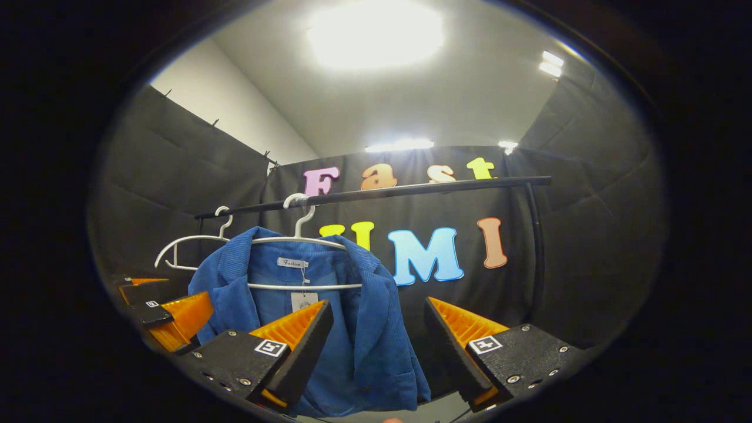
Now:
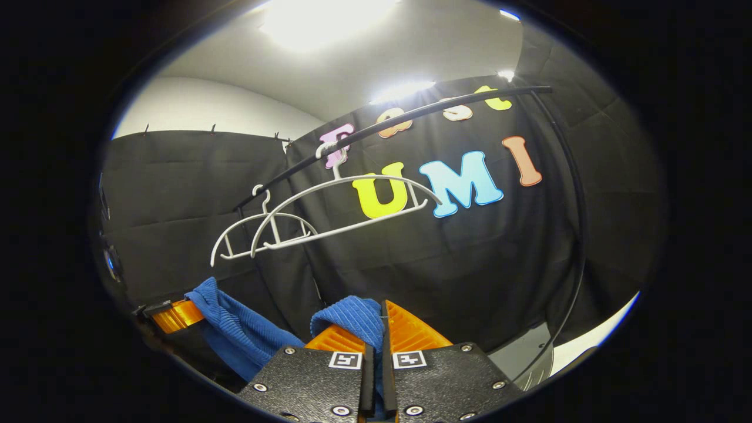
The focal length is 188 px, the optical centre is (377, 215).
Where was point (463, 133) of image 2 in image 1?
[443, 205]
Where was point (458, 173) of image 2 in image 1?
[425, 246]
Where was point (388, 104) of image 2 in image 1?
[381, 157]
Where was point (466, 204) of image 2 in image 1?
[425, 278]
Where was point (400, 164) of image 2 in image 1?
[372, 225]
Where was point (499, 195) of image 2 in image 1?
[460, 274]
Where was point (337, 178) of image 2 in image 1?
[296, 236]
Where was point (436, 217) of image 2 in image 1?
[392, 283]
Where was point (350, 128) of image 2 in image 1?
[336, 172]
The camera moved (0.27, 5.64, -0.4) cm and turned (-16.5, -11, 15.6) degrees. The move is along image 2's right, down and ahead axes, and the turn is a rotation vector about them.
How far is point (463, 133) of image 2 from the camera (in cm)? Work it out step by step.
Same point in image 1: (443, 205)
Lens distortion: too large to triangulate
Depth by eye ≈ 83.2 cm
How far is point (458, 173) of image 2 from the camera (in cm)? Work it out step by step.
Same point in image 1: (425, 246)
Lens distortion: too large to triangulate
Depth by eye ≈ 81.0 cm
